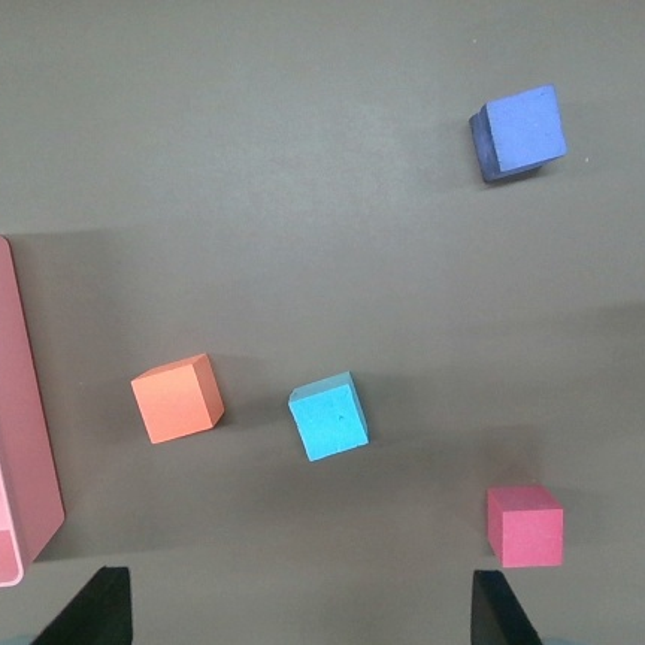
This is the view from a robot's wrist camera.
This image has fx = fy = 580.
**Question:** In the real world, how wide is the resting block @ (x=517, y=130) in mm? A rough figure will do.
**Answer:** roughly 74mm

